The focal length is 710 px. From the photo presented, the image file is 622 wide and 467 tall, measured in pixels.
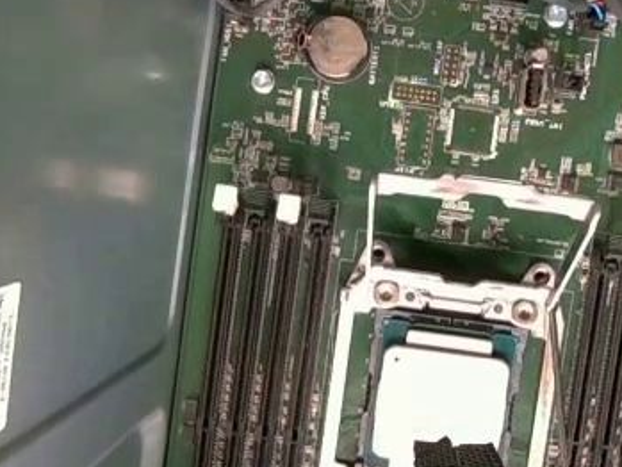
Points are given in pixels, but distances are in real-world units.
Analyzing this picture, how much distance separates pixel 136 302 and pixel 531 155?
133 mm

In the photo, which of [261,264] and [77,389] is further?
[261,264]

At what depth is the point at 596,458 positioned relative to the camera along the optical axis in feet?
0.759

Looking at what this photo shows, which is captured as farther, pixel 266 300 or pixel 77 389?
pixel 266 300

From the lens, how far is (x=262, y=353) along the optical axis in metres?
0.248

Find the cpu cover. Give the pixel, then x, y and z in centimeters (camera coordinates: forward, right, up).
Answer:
(474, 189), at (23.3, 5.5, 1.5)

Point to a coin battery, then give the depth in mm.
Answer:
(337, 43), 230 mm

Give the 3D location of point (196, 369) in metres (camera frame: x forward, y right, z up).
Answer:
(0.253, -0.038, -0.047)

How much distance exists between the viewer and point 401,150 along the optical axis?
23.6 cm

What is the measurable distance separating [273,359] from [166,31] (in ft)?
0.366

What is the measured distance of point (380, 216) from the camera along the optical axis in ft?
0.784

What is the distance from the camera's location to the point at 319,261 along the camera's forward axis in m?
0.239

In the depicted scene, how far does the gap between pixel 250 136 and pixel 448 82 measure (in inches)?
2.74

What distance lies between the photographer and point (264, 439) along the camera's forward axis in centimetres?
24.8

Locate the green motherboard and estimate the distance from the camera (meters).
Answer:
[430,116], 0.234 meters

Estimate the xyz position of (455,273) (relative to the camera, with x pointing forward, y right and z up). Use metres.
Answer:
(0.236, 0.049, -0.014)

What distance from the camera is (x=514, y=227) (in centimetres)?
23.2

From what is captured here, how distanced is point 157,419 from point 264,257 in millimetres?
67

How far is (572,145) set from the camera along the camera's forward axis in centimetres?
22.7

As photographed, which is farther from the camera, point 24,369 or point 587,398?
point 587,398
